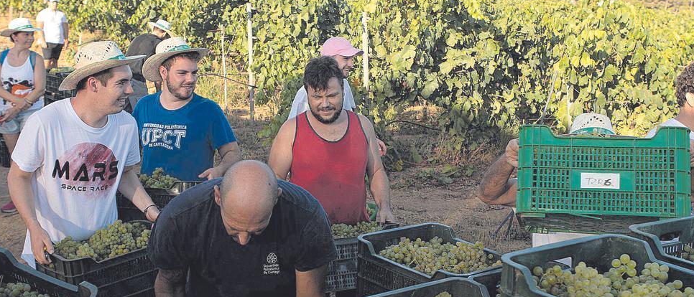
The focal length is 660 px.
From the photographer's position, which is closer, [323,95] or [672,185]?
[672,185]

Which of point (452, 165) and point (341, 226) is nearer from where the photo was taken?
point (341, 226)

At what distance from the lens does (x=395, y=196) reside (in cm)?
839

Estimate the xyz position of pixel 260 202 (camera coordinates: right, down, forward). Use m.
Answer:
(-0.30, 0.19, 2.31)

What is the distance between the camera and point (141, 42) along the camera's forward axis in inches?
363

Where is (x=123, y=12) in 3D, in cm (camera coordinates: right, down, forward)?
(-624, -381, 1836)

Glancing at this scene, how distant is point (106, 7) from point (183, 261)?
17035mm

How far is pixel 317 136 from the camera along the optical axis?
12.5 feet

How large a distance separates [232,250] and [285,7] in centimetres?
768

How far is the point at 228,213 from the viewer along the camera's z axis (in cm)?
235

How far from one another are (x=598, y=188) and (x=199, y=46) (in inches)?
494

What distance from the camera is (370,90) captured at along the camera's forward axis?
29.3 feet

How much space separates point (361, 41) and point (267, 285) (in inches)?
265

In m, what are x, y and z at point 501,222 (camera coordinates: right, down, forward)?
(1.69, 0.82, 7.41)

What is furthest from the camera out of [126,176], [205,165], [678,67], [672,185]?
[678,67]

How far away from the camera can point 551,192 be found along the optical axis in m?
2.97

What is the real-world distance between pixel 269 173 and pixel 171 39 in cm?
245

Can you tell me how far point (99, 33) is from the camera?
2538 centimetres

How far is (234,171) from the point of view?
92.8 inches

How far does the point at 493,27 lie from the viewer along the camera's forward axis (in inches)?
356

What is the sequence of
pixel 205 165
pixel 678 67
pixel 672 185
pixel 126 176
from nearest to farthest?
pixel 672 185 < pixel 126 176 < pixel 205 165 < pixel 678 67

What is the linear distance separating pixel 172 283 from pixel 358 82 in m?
6.46

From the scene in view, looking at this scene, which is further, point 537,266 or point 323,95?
point 323,95
